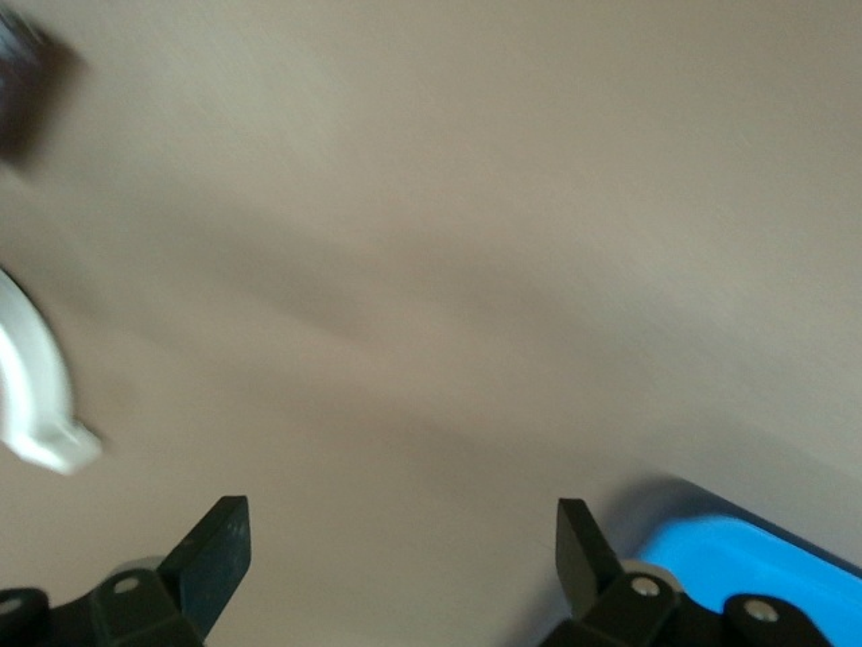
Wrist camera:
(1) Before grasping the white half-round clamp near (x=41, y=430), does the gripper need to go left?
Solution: yes
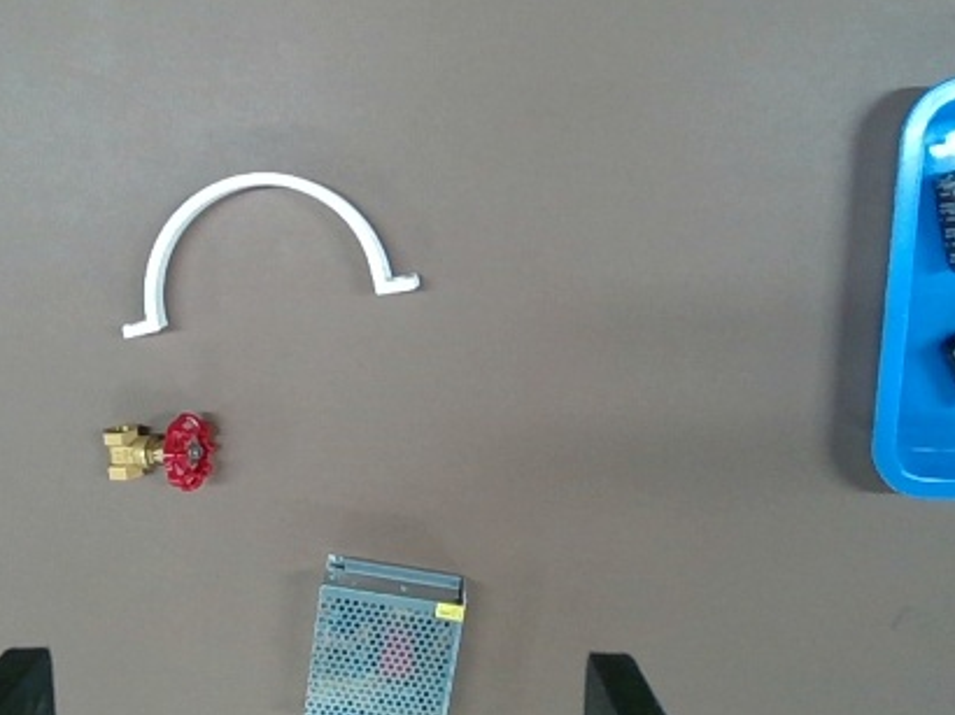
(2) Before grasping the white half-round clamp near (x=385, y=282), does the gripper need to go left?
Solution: no
